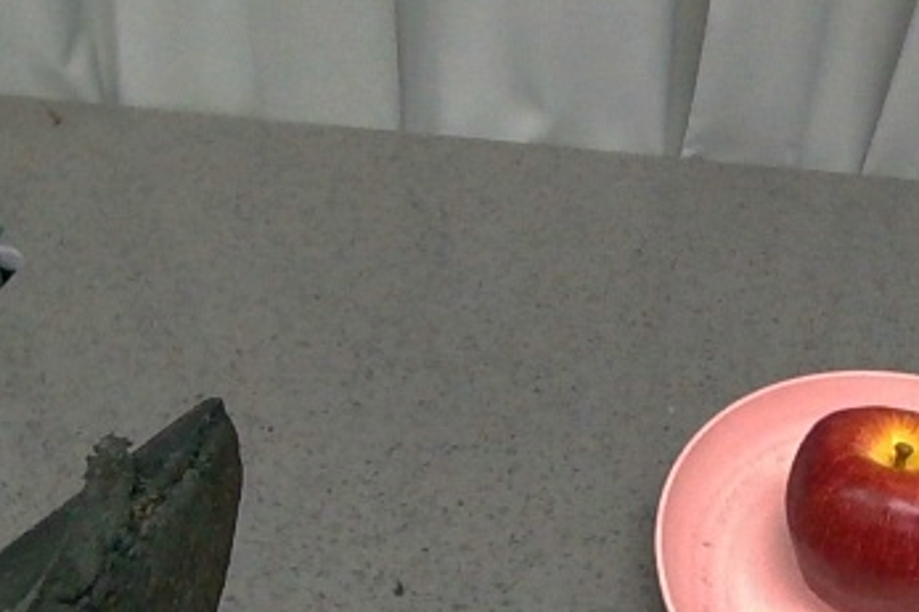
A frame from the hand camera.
Q: Is the apple located on the left relative to the gripper in this image?
A: No
Q: How far back from the lens is the apple in metres?
A: 0.383
